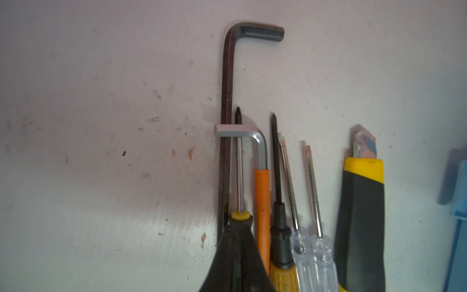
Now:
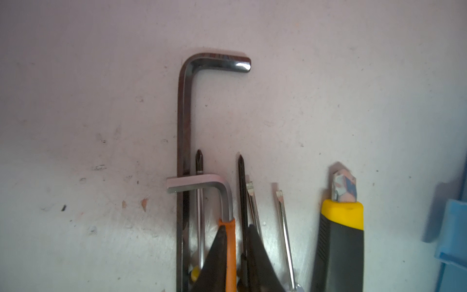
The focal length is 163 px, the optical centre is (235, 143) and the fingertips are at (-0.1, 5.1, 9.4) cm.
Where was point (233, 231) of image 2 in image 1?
[268, 180]
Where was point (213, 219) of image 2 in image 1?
[250, 168]
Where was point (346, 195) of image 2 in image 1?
[367, 151]
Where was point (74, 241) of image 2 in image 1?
[130, 183]
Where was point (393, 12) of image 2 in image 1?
out of view
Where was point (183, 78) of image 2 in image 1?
[229, 41]
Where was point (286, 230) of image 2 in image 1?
[314, 180]
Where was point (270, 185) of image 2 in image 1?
[299, 143]
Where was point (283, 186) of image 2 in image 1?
[310, 143]
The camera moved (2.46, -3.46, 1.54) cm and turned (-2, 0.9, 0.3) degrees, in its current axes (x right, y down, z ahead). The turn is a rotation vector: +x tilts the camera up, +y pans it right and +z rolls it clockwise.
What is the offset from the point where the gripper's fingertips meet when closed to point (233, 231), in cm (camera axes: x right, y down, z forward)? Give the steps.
Same point in image 1: (268, 180)
Lens distortion: small
Corrected for the turn = (268, 180) rotated by (2, -0.9, -0.3) degrees = (265, 174)
Disparity in y = 174 - 231 = -57 px
Pixels from centre = 174 - 143 = 31 px
Depth = (focal length · move down - pixels from centre · move ahead) / disparity = (163 · (-3.46) - 31 · 1.54) / (-57) = (-563.98 - 47.74) / (-57) = -611.72 / (-57) = 10.7 cm
Right of the camera ≈ -0.1 cm
Down from the camera ≈ 5.4 cm
Offset = (right, down, depth) - fingertips = (-0.1, 5.4, 10.7) - (-0.1, 5.1, 9.4) = (0.0, 0.3, 1.3) cm
Between the fingers? maybe
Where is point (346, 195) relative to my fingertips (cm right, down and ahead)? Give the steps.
Same point in image 1: (367, 151)
Lens distortion: small
Corrected for the turn = (367, 151) rotated by (2, -0.9, -0.3) degrees = (363, 145)
Disparity in y = 145 - 195 = -50 px
Pixels from centre = 145 - 143 = 2 px
Depth = (focal length · move down - pixels from centre · move ahead) / disparity = (163 · (-3.46) - 2 · 1.54) / (-50) = (-563.98 - 3.08) / (-50) = -567.06 / (-50) = 11.3 cm
Right of the camera ≈ 7.7 cm
Down from the camera ≈ 3.4 cm
Offset = (right, down, depth) - fingertips = (7.7, 3.4, 11.3) - (-0.1, 5.1, 9.4) = (7.8, -1.7, 1.9) cm
Between the fingers? no
